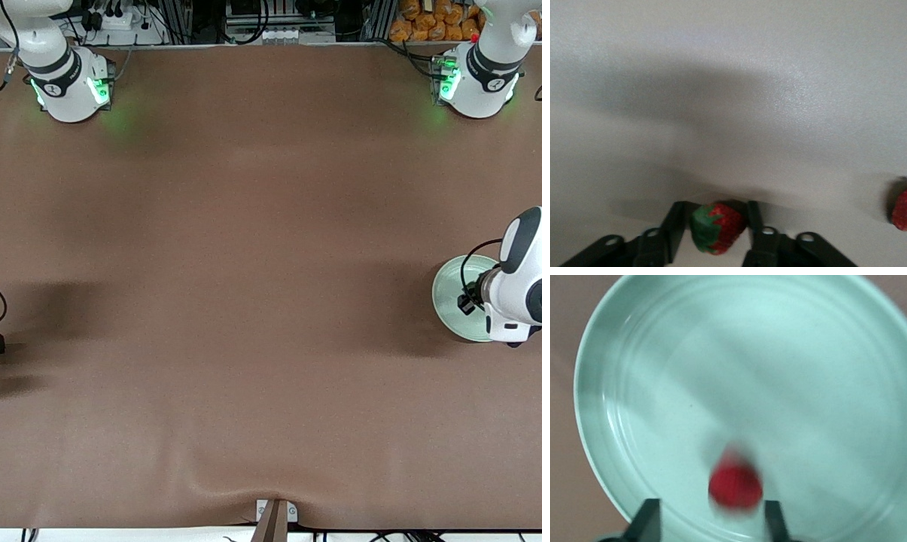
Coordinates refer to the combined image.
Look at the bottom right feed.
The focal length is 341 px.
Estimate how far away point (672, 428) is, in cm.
21.4
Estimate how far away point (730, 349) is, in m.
0.184
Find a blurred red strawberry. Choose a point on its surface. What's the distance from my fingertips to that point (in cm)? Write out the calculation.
Where the fingertips would meet: at (711, 530), depth: about 16.4 cm
Blurred red strawberry: at (736, 485), depth: about 19.6 cm
Forward = object depth - fingertip depth = 19.6 - 16.4 = 3.2 cm
Right of the fingertips: about 1.3 cm
Down from the fingertips: about -1.4 cm
Total distance = sqrt(forward^2 + right^2 + down^2) = sqrt(3.2^2 + 1.3^2 + (-1.4)^2) = 3.7 cm
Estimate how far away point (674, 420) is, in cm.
21.1
